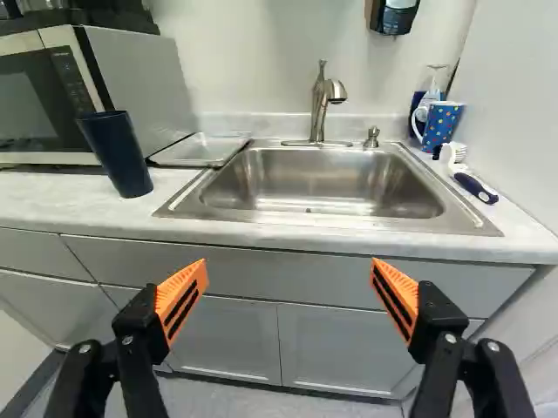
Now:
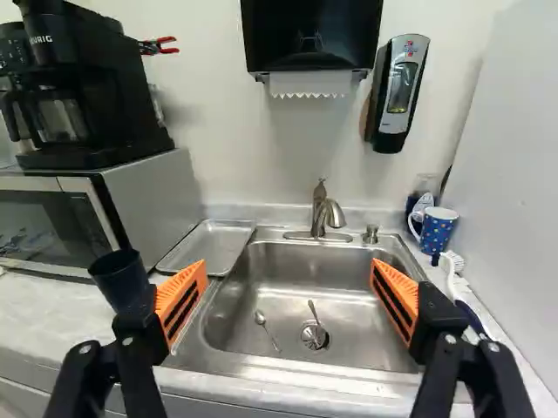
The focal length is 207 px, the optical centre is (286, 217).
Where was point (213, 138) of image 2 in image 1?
[202, 32]
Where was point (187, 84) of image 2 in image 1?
out of view
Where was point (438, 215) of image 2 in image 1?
[443, 104]
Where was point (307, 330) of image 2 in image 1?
hidden
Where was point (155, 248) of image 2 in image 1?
[147, 139]
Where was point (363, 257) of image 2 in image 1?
[363, 161]
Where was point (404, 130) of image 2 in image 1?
[413, 4]
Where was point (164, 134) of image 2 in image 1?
[149, 17]
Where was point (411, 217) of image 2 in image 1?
[416, 116]
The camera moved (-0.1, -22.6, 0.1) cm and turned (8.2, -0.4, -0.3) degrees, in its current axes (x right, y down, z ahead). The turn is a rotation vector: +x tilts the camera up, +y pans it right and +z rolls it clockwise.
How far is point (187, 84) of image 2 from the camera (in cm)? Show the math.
Same point in image 1: out of view, so can't triangulate
Depth: about 67.7 cm
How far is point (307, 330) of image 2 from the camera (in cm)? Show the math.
Same point in image 1: hidden, so can't triangulate
Depth: about 66.1 cm
